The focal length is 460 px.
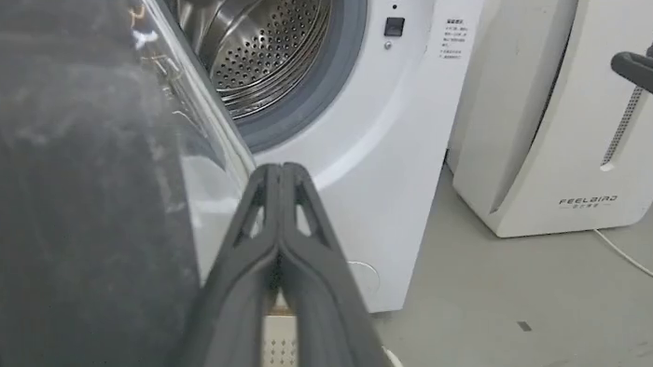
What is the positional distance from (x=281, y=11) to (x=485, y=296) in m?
0.63

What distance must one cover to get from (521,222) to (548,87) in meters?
0.30

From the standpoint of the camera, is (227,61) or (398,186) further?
(227,61)

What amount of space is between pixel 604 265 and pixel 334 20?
80.5 cm

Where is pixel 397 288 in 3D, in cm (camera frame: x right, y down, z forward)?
(10.9, 16.5, 74.3)

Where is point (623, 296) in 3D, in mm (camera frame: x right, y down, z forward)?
(555, 212, 903)

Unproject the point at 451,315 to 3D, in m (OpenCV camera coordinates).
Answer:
(0.210, 0.225, 0.817)

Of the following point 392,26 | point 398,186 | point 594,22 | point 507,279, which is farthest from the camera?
point 507,279

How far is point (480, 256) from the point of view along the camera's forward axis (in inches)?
38.00

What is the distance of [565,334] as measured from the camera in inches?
31.89

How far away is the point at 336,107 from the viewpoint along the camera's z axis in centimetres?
56.0

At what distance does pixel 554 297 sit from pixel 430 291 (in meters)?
0.23

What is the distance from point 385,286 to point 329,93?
0.34 meters

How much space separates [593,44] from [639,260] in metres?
0.51

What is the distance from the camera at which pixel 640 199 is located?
1032 mm

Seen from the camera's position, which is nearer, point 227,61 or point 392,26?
point 392,26

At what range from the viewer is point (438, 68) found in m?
0.54

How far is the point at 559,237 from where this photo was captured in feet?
3.43

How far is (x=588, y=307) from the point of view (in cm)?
87.1

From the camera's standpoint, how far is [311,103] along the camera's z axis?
1.792 ft

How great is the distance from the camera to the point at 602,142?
901 mm

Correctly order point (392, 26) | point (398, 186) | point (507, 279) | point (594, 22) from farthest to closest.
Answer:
point (507, 279)
point (594, 22)
point (398, 186)
point (392, 26)
